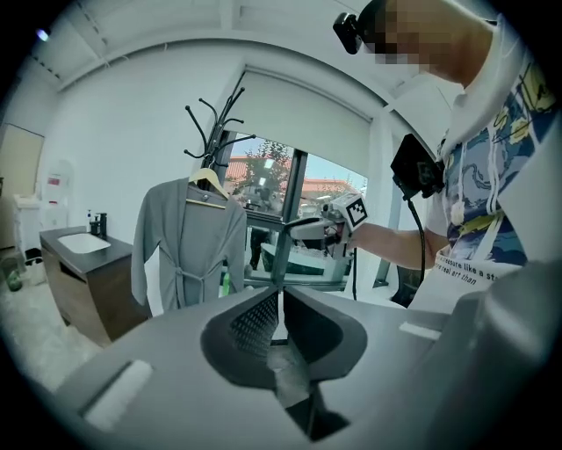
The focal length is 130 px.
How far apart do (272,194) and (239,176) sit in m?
0.33

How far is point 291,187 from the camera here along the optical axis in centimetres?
113.8

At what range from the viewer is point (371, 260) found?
45.11 inches

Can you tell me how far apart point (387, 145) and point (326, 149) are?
0.80m

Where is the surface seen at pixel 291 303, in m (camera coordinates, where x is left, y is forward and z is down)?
(-0.007, 0.092, 0.061)

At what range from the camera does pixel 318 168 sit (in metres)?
1.21

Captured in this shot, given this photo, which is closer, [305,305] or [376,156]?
[305,305]

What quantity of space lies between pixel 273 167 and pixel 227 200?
2.300 ft

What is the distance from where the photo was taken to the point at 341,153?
114.5cm

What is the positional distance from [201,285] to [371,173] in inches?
68.03

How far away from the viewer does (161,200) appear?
1.325ft

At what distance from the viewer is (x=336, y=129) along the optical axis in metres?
1.11

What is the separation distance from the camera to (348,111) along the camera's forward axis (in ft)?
3.73

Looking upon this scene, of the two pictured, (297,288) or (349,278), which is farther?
(349,278)

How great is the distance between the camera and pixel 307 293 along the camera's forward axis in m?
0.09

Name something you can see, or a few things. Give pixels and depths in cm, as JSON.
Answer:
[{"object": "rack", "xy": [216, 124], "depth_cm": 53.8}, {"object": "robe", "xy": [184, 243], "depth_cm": 49.4}]

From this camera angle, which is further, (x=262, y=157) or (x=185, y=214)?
(x=262, y=157)

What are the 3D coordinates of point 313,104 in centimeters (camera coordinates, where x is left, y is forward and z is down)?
(-31.1, 102.8, -118.0)
